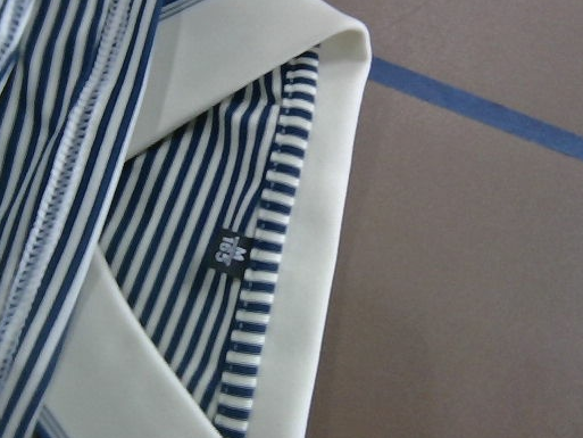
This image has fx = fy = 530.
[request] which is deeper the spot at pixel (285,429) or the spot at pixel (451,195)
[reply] The spot at pixel (451,195)
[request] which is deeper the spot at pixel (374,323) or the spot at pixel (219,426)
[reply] The spot at pixel (374,323)
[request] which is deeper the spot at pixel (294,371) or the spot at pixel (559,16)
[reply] The spot at pixel (559,16)
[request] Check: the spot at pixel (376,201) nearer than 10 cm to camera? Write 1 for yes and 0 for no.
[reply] 0
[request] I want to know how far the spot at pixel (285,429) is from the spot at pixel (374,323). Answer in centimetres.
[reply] 4.9 cm
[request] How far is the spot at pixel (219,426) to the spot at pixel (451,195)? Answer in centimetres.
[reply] 11.8 cm
